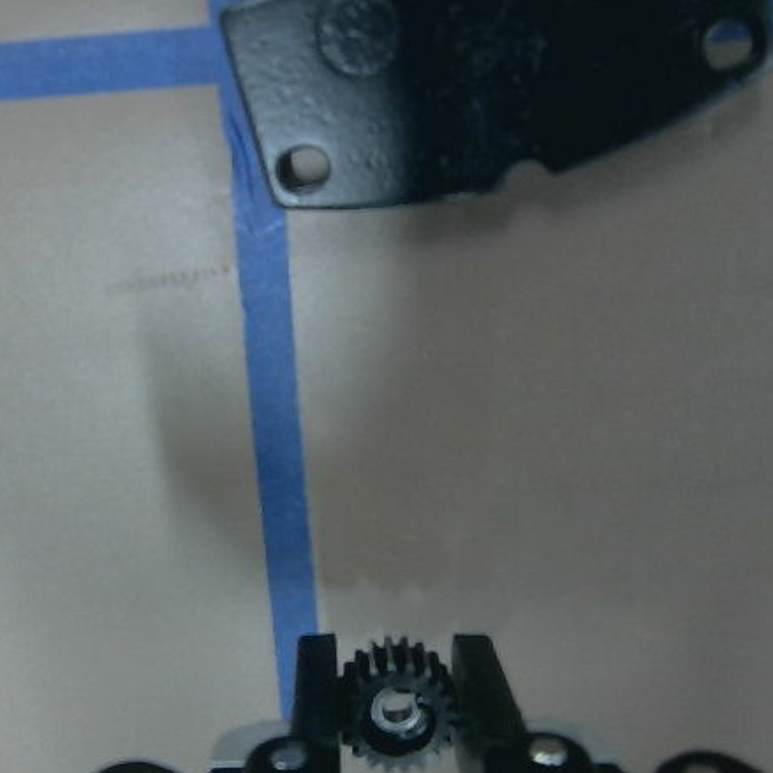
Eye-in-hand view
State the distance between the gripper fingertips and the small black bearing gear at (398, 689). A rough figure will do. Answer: 1 cm
